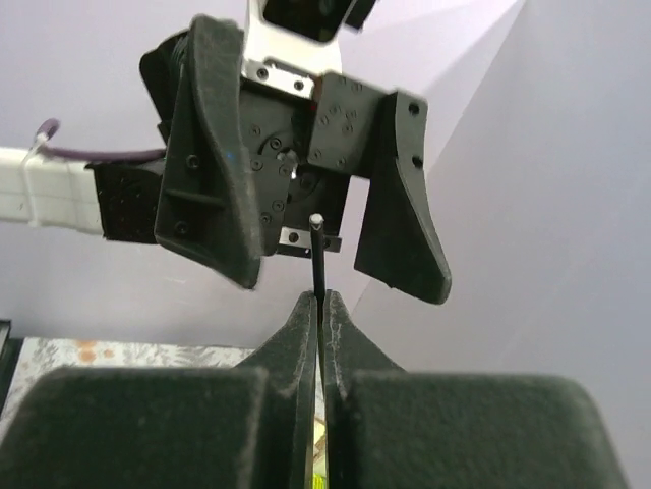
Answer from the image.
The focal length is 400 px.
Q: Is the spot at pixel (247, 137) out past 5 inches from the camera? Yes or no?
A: Yes
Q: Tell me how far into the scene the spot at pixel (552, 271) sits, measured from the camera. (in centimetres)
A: Roughly 67.1 centimetres
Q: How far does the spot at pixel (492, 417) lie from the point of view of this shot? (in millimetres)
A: Roughly 32 millimetres
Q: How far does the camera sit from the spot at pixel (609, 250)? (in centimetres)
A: Roughly 60.5 centimetres
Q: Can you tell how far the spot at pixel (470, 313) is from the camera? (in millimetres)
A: Roughly 789 millimetres
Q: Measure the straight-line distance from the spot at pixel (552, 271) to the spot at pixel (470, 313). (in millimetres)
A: Roughly 177 millimetres
